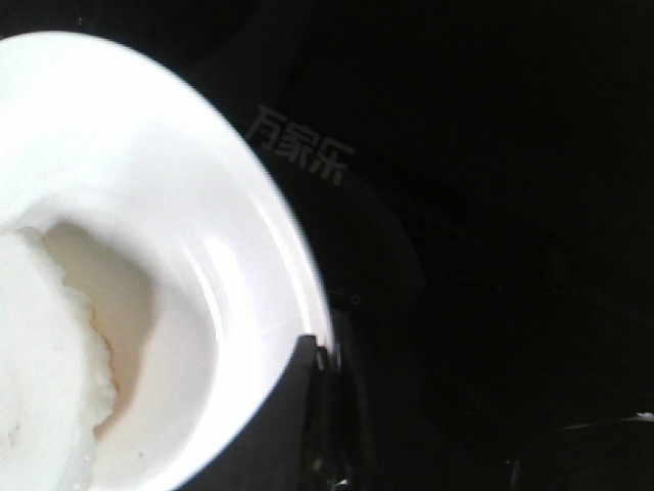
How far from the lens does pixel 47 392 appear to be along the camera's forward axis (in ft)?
0.580

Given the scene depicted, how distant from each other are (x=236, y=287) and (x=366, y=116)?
0.081 metres

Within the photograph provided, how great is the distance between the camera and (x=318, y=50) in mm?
199

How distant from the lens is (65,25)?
240 millimetres

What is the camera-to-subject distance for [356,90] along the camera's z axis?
192 mm

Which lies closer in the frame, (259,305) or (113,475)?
(259,305)

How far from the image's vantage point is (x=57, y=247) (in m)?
0.185

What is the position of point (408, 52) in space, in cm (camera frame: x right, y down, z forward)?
(3.1, -6.6, 18.6)

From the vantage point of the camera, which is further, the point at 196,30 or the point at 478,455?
the point at 196,30

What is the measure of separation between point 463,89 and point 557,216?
0.054 metres

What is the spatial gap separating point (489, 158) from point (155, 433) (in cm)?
14.7

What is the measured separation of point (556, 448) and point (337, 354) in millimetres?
92

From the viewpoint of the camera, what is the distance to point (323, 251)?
0.644 feet

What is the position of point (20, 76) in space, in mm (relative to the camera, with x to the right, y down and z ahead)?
(-97, -50, 163)

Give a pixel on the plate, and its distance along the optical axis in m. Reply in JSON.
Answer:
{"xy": [205, 205], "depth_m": 0.157}

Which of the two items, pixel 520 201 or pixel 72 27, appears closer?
pixel 520 201

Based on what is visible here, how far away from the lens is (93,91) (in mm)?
156

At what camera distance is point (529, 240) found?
0.542ft
